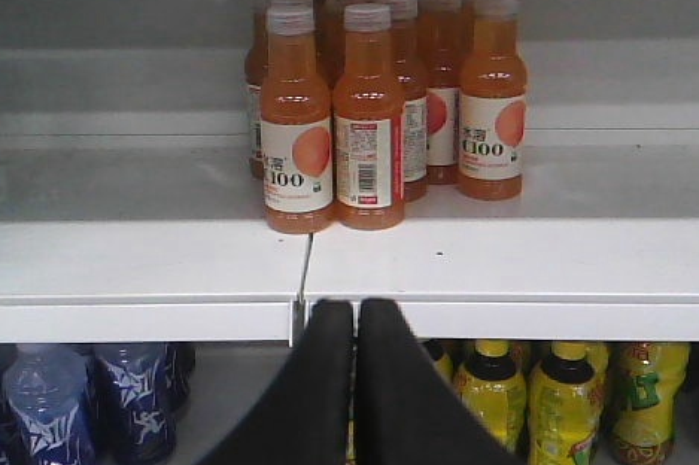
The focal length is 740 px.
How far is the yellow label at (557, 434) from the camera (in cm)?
64.8
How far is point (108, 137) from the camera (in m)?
0.880
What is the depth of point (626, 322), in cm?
55.5
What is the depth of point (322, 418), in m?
0.081
